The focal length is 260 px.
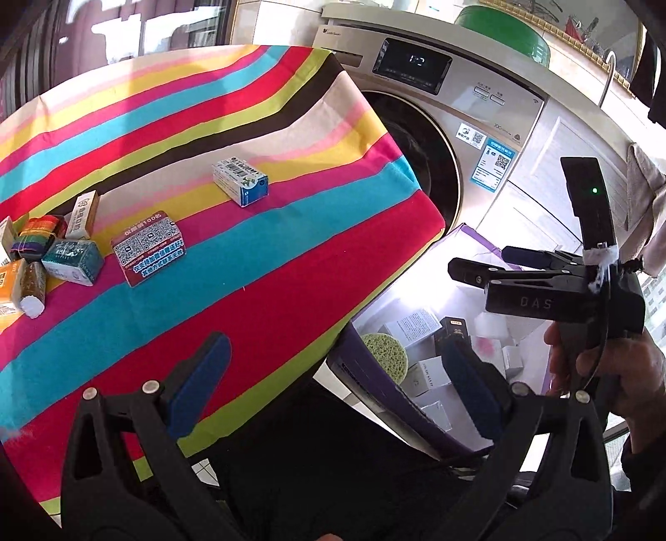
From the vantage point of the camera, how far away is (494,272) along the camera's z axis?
0.501 ft

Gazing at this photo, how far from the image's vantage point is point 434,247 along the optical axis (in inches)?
12.87

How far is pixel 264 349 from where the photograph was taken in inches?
6.17

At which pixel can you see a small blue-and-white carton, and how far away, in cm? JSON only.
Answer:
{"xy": [241, 182], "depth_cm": 22.6}

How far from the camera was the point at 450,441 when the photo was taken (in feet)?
0.513

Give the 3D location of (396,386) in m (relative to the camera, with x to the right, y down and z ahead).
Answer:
(0.048, 0.100, 0.183)

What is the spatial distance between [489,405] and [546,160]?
1.970 ft

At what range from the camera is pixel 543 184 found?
0.425 metres

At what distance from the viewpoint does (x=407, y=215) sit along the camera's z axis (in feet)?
0.976

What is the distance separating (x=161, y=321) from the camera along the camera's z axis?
14.5 centimetres

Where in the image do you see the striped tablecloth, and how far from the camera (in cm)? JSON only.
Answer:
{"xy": [258, 266], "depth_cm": 19.8}

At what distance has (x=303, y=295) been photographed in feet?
0.627

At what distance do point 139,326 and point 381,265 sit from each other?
0.208m

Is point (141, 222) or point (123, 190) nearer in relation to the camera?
point (141, 222)

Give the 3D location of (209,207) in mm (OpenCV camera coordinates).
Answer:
(-128, -53, 232)

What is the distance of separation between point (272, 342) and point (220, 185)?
7.26 inches

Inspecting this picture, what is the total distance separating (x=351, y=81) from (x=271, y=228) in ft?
0.921

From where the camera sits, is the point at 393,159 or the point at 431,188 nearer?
the point at 393,159
